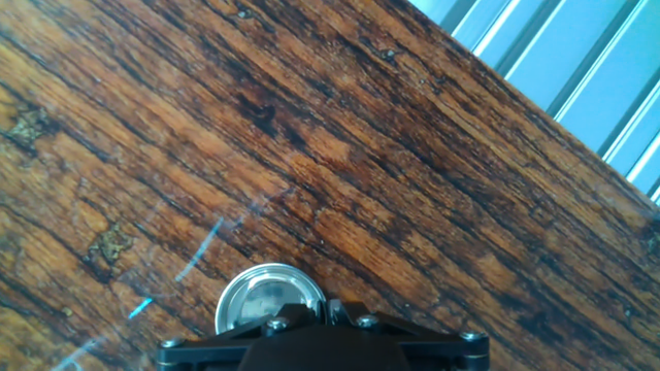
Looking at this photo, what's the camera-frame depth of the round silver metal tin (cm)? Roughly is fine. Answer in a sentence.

The camera is separated from the round silver metal tin by 26cm.

